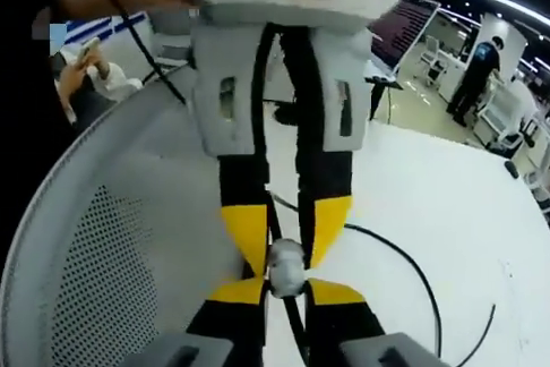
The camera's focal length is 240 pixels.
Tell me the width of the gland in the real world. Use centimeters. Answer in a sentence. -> Width-wise, the gland comes in at 1.8 centimeters.
